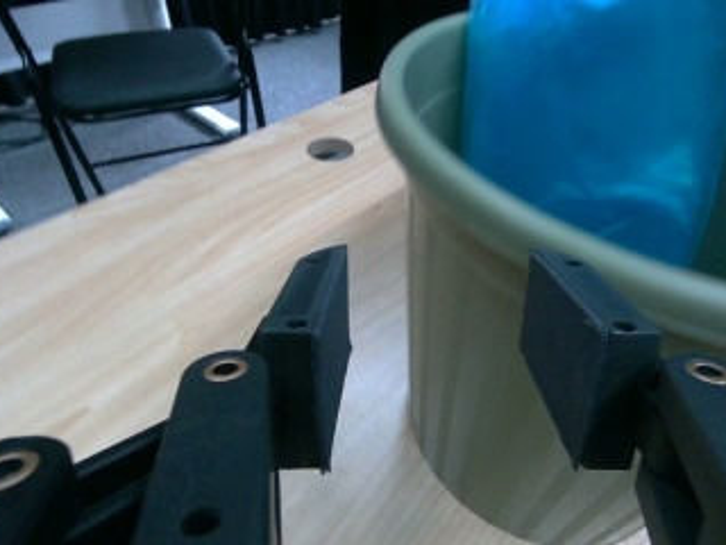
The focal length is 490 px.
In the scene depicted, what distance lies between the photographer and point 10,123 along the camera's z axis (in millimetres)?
1788

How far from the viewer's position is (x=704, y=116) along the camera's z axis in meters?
0.18

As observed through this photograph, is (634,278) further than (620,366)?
Yes

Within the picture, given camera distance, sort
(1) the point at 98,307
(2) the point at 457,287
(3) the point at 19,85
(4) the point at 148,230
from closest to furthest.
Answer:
1. (2) the point at 457,287
2. (1) the point at 98,307
3. (4) the point at 148,230
4. (3) the point at 19,85

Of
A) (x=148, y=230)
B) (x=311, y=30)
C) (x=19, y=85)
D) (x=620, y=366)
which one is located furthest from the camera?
(x=311, y=30)

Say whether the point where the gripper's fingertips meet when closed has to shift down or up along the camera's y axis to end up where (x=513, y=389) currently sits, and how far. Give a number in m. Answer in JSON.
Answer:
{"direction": "down", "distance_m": 0.032}

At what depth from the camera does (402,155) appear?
0.14 meters

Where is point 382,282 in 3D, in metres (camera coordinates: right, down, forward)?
(0.016, 0.008, 0.379)

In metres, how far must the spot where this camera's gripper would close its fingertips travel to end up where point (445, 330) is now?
0.07

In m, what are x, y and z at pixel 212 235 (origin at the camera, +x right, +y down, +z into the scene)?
(-0.124, -0.031, 0.418)

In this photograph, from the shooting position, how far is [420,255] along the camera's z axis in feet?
0.58

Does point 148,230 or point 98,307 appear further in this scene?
point 148,230

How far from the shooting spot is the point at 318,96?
202.9 centimetres

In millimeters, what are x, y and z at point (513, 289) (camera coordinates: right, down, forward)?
(40, 4, 127)

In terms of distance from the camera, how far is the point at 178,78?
106.4 centimetres

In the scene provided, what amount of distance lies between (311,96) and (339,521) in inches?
77.80

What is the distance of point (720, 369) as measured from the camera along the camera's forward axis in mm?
67

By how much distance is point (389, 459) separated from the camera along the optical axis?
0.28m

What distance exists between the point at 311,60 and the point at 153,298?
2192mm

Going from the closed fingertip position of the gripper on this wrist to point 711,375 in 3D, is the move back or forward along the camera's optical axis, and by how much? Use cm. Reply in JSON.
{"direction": "back", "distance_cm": 4.6}

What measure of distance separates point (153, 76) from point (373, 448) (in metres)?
1.04

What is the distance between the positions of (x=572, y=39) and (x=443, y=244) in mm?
98

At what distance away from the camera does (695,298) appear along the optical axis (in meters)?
0.10

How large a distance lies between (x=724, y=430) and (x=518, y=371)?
10.5 centimetres

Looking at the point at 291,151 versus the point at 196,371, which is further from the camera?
the point at 291,151

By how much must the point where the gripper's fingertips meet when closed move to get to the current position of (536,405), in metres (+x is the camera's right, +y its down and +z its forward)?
(0.043, 0.038, 0.052)

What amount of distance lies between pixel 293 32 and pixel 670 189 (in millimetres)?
2688
